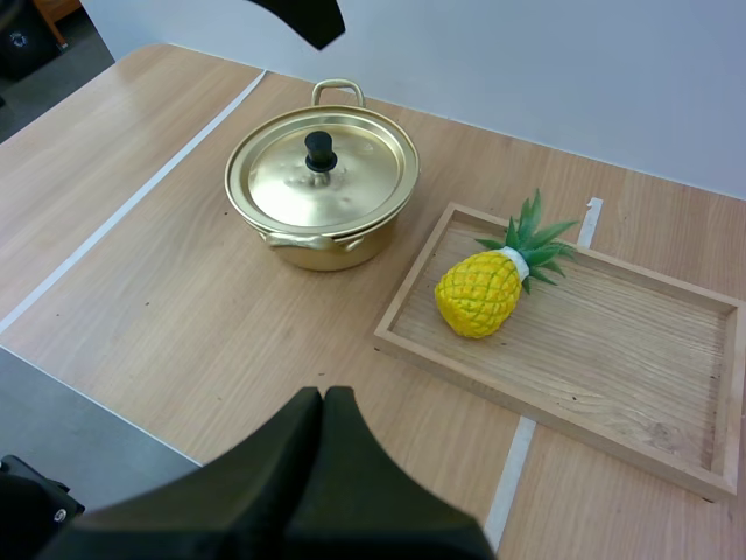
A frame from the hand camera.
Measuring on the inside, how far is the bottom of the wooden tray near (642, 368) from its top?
0.6 inches.
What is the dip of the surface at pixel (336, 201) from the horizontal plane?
5°.
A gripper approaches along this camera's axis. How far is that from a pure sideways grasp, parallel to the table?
56°.
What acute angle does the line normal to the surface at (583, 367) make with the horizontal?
90°.
